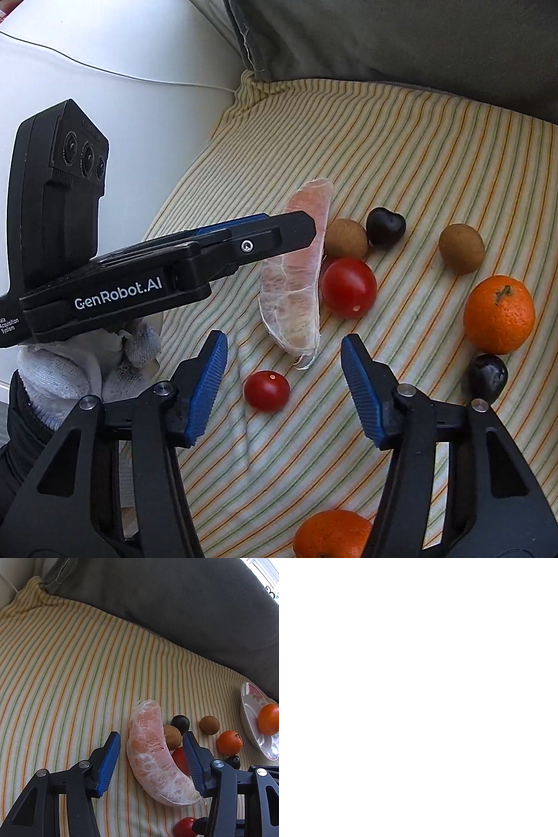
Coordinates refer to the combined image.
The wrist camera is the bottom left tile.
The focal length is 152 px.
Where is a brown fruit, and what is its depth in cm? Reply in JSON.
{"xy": [172, 737], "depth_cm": 14.1}
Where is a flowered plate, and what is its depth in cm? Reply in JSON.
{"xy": [249, 702], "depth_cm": 28.6}
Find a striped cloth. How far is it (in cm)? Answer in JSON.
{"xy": [44, 669], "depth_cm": 12.6}
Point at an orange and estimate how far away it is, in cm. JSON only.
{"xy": [270, 719], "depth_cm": 23.3}
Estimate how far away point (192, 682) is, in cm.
23.0
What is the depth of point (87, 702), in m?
0.135
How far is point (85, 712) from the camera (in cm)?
13.0
